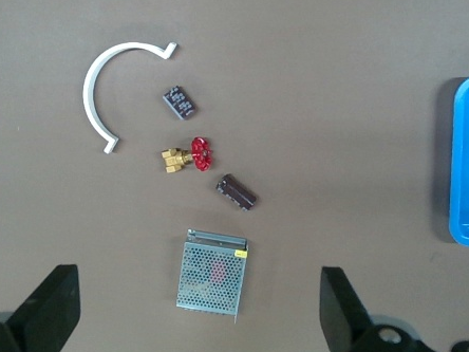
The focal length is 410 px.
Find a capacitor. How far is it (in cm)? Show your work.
Pixel: (236, 190)
Endpoints: (220, 179), (253, 207)
Apparent size = √((253 - 220)² + (207 - 179)²) = 43 px
Physical size ≈ 6.8 cm
Depth = focal length × physical size / apparent size = 410 × 6.8 / 43 = 64.8 cm
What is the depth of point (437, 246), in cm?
66.3
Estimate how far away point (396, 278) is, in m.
0.67
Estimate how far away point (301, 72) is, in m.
0.63
